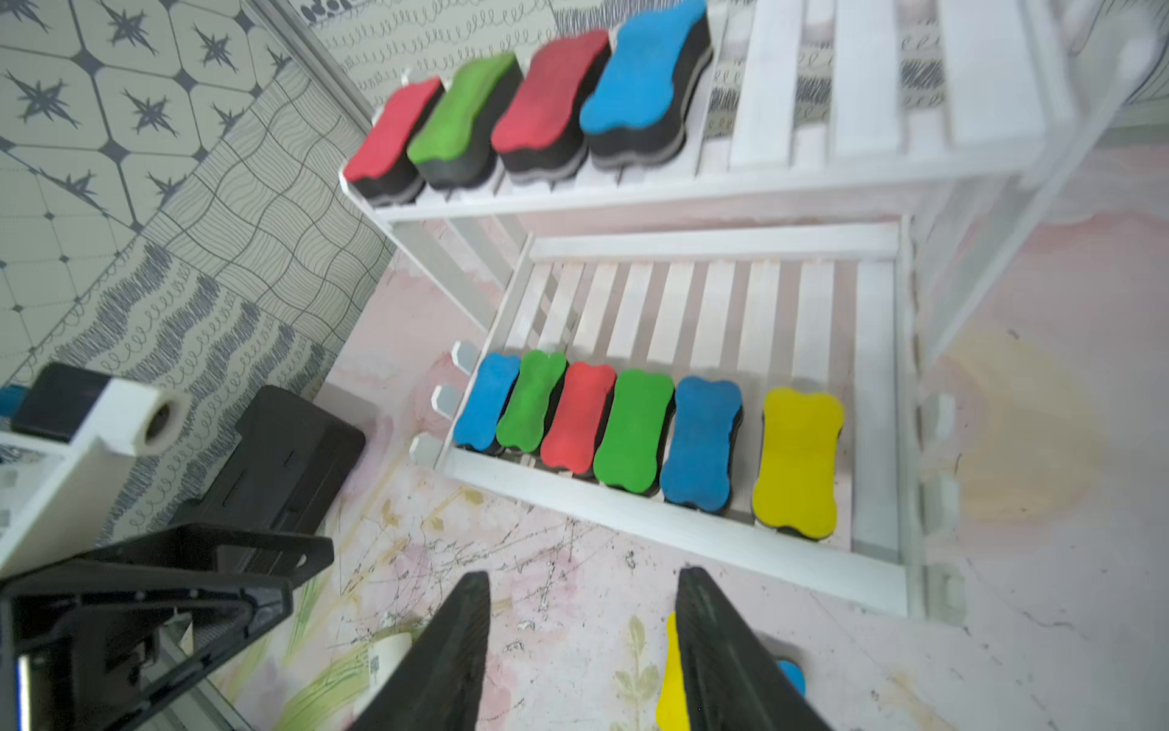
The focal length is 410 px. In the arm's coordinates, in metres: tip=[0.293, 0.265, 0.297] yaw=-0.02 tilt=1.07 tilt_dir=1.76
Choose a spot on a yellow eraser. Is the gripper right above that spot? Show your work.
Yellow eraser: at (793, 501)
Spot straight below the gripper: (709, 626)
Error right in the image ~ 0.064 m
Error up in the image ~ 0.046 m
Image right, in the arm's axes = (cos(yaw), sin(yaw)) = (cos(-0.02), sin(-0.02)) = (1.000, -0.020)
Image up, in the arm's axes = (-sin(yaw), cos(yaw)) = (0.020, 1.000)
Move = error right * image right + error up * image up = 0.064 * (1.000, -0.020) + 0.046 * (0.020, 1.000) = (0.065, 0.045) m
Target = tip + move = (0.293, 0.265) + (0.065, 0.045) = (0.358, 0.310) m
Length of the move = sqrt(0.065**2 + 0.045**2) = 0.079 m
Lined up (within 0.02 m)? 0.079 >= 0.02, so no
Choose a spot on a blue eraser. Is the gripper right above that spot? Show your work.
Blue eraser: at (696, 473)
Spot straight below the gripper: (709, 626)
Error right in the image ~ 0.019 m (measured parallel to the ground, though from here the point appears left of the landing spot)
Error up in the image ~ 0.063 m
Image right, in the arm's axes = (cos(yaw), sin(yaw)) = (cos(-0.02), sin(-0.02)) = (1.000, -0.020)
Image up, in the arm's axes = (-sin(yaw), cos(yaw)) = (0.020, 1.000)
Move = error right * image right + error up * image up = 0.019 * (1.000, -0.020) + 0.063 * (0.020, 1.000) = (0.020, 0.063) m
Target = tip + move = (0.293, 0.265) + (0.020, 0.063) = (0.313, 0.328) m
Length of the move = sqrt(0.020**2 + 0.063**2) = 0.066 m
Lined up (within 0.02 m)? 0.066 >= 0.02, so no
